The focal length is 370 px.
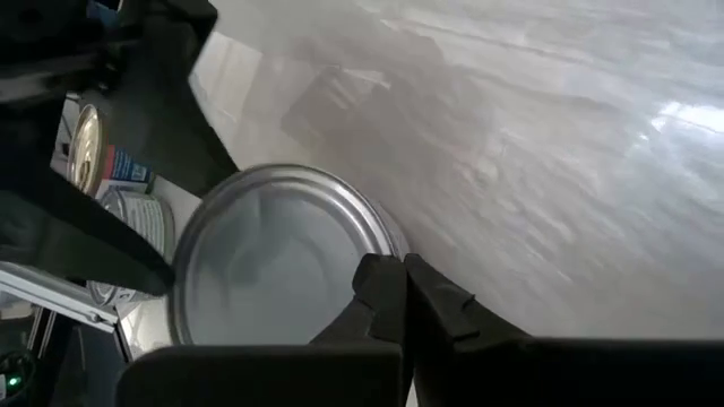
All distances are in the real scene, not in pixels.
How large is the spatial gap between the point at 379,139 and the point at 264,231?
0.200ft

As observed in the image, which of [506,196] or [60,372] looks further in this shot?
[60,372]

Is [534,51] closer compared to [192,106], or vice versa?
[534,51]

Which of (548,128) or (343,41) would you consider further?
(343,41)

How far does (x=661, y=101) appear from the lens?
3.67 inches

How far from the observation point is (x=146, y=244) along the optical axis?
114mm

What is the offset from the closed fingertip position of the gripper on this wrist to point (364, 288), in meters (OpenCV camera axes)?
(-0.011, 0.000, -0.030)

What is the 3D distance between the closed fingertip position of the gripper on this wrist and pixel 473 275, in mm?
29

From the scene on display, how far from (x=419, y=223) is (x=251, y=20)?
0.598 ft

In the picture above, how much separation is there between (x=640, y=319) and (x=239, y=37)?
0.256 metres

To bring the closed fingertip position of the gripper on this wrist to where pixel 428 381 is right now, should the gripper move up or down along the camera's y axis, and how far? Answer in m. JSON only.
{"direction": "down", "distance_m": 0.018}

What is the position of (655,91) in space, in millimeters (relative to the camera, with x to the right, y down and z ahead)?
(76, -30, 94)

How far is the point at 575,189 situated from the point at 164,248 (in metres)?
0.262

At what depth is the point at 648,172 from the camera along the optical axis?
0.306ft

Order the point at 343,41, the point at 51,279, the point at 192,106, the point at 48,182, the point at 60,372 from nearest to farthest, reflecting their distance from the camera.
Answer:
1. the point at 48,182
2. the point at 192,106
3. the point at 343,41
4. the point at 51,279
5. the point at 60,372

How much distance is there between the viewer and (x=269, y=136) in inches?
8.12

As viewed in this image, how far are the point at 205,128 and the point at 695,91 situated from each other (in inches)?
6.42

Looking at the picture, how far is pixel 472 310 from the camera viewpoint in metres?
0.070

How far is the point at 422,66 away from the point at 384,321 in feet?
0.361

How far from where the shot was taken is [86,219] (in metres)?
0.105

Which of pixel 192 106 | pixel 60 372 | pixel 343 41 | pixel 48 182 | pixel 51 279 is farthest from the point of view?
pixel 60 372

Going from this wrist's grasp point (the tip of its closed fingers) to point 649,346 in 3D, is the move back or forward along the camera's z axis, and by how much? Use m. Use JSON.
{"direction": "back", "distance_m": 0.073}

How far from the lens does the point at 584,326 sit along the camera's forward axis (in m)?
0.099

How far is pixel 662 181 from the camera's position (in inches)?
3.60

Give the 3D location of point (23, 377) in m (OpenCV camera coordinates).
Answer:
(-0.416, 0.210, 0.441)

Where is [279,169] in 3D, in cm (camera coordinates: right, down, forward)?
(-3.0, -1.2, 12.7)

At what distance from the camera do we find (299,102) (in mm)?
192
